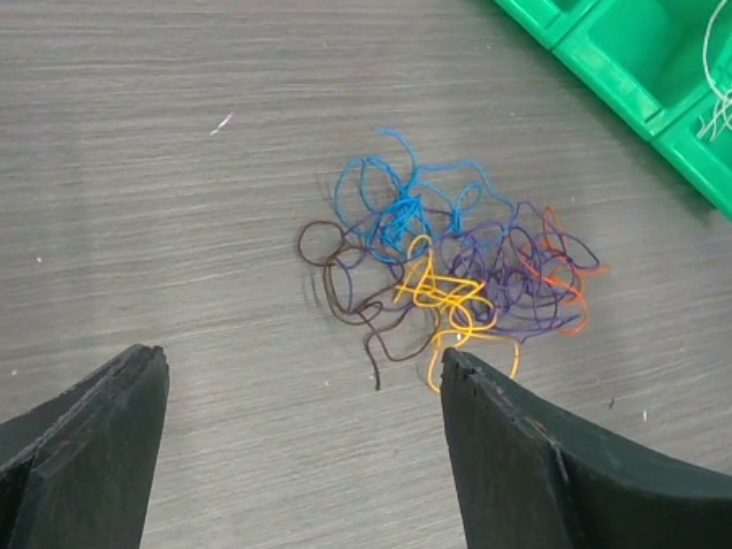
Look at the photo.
the spot at pixel x=193, y=469 vs the spot at pixel x=516, y=84 farther: The spot at pixel x=516, y=84.
the spot at pixel x=614, y=54 distance from the spot at pixel x=356, y=113: 0.284 m.
the spot at pixel x=248, y=20 to the spot at pixel x=217, y=234 straight line: 0.174 m.
camera depth of the spot at pixel x=217, y=234: 0.440 m.
